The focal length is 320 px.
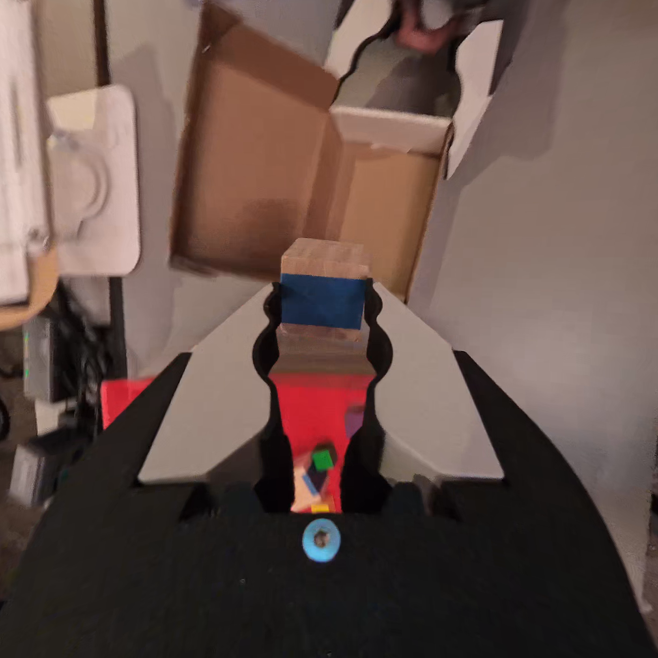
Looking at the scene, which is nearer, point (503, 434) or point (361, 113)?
point (503, 434)

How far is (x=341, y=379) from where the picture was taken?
350 millimetres

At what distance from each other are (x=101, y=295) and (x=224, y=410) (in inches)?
17.84

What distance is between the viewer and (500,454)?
0.07m

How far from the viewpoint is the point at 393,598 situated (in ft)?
0.15

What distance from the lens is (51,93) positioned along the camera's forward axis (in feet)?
1.34

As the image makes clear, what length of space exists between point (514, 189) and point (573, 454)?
249mm

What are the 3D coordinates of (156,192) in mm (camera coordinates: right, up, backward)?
(-212, 170, -383)

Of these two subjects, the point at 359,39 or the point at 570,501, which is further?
the point at 359,39

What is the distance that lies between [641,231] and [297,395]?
13.79 inches

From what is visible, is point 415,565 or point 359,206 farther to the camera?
point 359,206

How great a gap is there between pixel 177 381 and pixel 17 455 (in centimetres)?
45.2

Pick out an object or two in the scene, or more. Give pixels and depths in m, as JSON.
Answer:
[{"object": "desk", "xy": [554, 227], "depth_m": 0.281}, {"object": "open mailer box", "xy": [390, 202], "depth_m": 0.314}, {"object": "red plastic bin", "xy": [313, 404], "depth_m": 0.360}, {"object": "green cube", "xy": [322, 461], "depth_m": 0.342}, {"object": "purple cube", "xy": [354, 417], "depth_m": 0.325}, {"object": "wooden cube", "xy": [322, 295], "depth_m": 0.143}]

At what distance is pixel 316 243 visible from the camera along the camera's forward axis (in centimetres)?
16.3

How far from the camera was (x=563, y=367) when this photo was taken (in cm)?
29.3

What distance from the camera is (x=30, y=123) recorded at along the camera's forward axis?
25.6 centimetres

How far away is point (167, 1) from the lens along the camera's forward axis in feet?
1.15

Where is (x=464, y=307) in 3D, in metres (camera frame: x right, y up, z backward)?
(0.131, 0.022, -0.309)
